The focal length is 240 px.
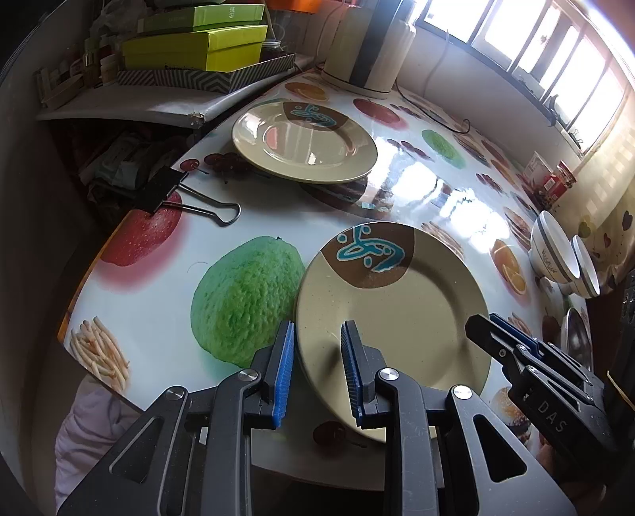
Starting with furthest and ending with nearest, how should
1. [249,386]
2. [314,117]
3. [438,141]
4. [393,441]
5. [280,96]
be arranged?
[438,141] > [280,96] > [314,117] > [249,386] > [393,441]

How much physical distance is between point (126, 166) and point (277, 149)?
0.503m

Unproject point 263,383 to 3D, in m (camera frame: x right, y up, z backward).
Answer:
(-0.018, -0.039, -0.074)

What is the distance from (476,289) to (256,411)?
0.568 feet

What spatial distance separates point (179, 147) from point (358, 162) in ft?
1.698

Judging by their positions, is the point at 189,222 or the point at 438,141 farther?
the point at 438,141

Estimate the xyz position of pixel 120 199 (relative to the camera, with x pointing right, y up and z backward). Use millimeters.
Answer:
(-623, 211, -569)

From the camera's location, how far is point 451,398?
0.201 ft

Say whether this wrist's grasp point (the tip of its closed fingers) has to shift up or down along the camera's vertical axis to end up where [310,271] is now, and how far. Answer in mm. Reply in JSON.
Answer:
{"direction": "up", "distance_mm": 32}

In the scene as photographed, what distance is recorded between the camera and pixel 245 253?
0.161 meters

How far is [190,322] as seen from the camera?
0.131 metres

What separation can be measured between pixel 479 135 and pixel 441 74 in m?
0.200

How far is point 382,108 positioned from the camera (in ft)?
1.142

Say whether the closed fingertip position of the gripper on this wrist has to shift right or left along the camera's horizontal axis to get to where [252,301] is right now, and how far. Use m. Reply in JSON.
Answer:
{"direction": "left", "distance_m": 0.039}

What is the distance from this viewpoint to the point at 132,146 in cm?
46.1

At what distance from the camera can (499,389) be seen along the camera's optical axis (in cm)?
15.0

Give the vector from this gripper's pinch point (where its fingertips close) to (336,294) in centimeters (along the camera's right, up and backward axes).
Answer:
(1.2, 1.9, -0.6)

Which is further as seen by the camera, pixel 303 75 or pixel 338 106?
pixel 303 75

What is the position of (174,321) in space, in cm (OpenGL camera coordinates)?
(-8.6, -3.3, -12.8)

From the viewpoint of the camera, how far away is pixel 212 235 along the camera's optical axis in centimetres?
16.2

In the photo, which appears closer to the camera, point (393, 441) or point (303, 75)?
point (393, 441)

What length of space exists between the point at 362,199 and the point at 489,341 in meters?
0.158

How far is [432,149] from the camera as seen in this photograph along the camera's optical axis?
1.034 ft

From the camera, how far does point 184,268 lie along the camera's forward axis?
5.73 inches

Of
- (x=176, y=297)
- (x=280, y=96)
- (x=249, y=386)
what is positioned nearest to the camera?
(x=249, y=386)

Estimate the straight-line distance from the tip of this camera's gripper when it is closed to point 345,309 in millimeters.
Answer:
21

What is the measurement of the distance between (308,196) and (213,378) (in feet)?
0.508
